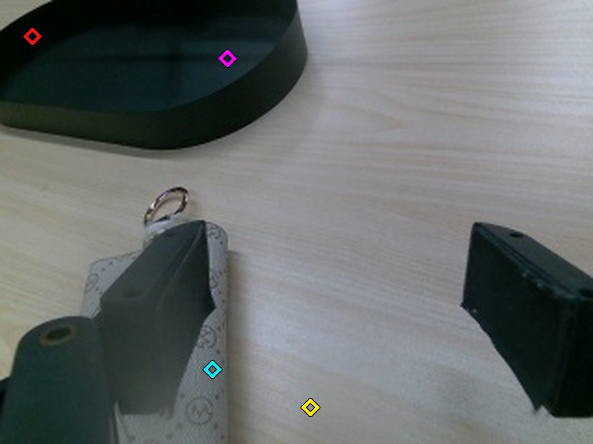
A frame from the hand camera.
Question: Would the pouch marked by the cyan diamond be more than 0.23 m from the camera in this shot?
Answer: No

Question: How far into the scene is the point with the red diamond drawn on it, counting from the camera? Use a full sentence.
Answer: The point with the red diamond drawn on it has a depth from the camera of 0.373 m.

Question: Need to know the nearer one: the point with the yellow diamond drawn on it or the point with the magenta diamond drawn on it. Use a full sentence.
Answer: Of the point with the magenta diamond drawn on it and the point with the yellow diamond drawn on it, the one nearer the lens is the point with the yellow diamond drawn on it.

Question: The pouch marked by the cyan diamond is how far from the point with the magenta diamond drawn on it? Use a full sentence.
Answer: The straight-line distance between the point with the magenta diamond drawn on it and the pouch marked by the cyan diamond is 0.228 m.

